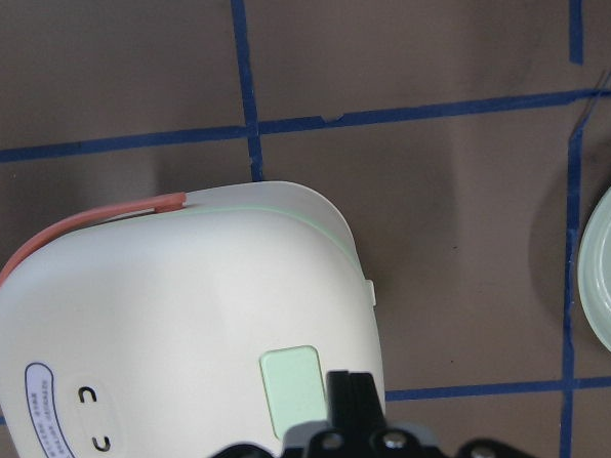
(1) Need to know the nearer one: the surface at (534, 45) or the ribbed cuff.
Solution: No ribbed cuff in this image.
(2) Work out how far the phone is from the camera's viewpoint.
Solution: Not in this picture.
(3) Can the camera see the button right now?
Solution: Yes.
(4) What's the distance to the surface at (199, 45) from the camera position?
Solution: About 35.5 centimeters.
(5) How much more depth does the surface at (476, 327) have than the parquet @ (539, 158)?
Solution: No parquet in view.
